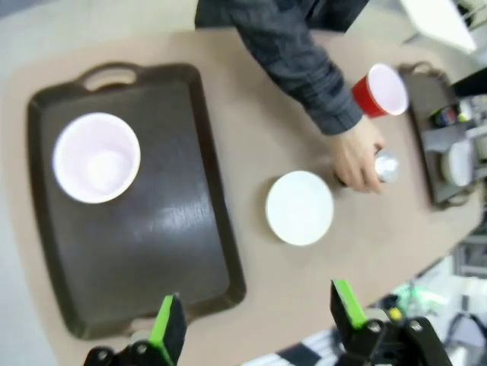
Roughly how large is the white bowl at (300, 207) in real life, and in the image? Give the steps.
True size ≈ 11.5 cm
Edges: (299, 170), (299, 245)
Size in the image = 245 − 170 = 75 px
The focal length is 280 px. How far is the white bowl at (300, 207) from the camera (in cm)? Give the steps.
Distance = focal length × true size ÷ size in the image = 280 × 11.5 ÷ 75 = 42.9 cm
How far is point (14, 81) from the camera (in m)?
0.330
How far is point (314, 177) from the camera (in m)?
0.425
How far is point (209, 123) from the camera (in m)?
0.406
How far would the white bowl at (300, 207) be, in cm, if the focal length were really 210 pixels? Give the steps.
Distance = focal length × true size ÷ size in the image = 210 × 11.5 ÷ 75 = 32.2 cm
